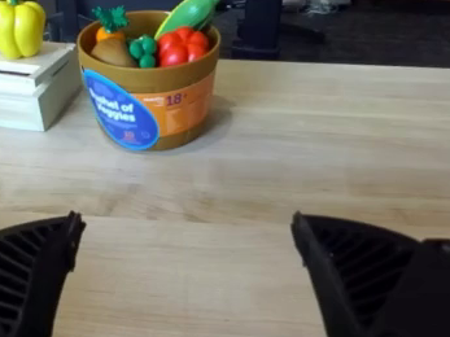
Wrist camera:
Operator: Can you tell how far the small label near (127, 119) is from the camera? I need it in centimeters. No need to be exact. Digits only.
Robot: 44
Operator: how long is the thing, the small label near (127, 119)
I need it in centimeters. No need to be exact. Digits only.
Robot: 9
